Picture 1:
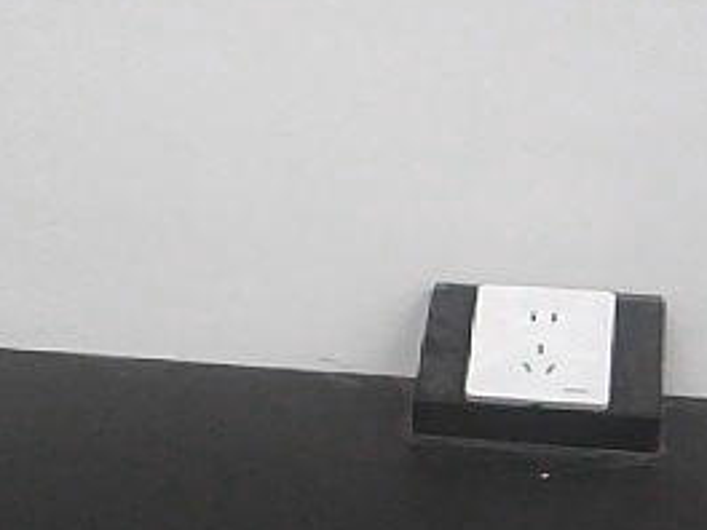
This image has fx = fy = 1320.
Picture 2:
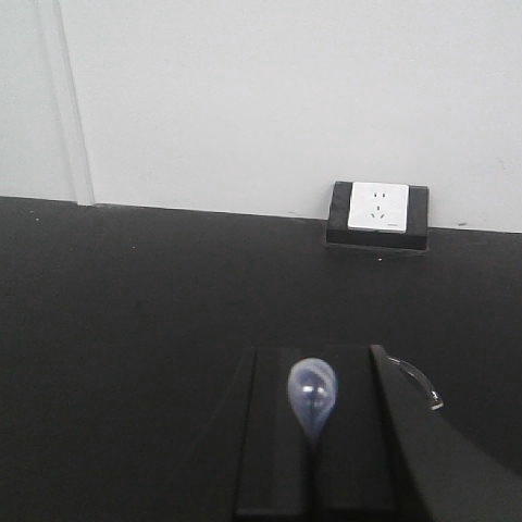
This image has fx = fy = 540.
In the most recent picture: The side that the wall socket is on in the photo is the right.
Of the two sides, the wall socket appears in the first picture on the right.
